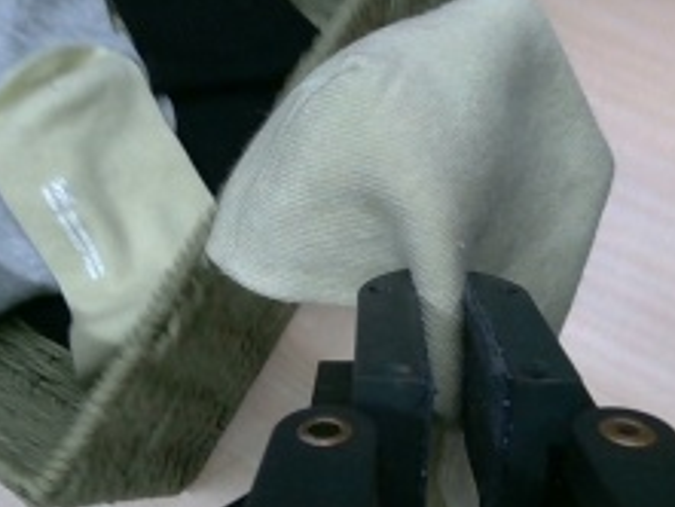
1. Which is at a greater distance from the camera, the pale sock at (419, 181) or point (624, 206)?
Point (624, 206), it's more distant.
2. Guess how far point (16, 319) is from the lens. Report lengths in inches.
I'd estimate 11.7 in.
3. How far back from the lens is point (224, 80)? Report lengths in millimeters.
Roughly 308 mm.
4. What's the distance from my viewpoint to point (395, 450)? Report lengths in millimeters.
Estimated at 77 mm.
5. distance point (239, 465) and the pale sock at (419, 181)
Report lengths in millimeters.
It's about 208 mm.
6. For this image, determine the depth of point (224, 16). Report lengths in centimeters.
The camera is 32.2 cm from point (224, 16).
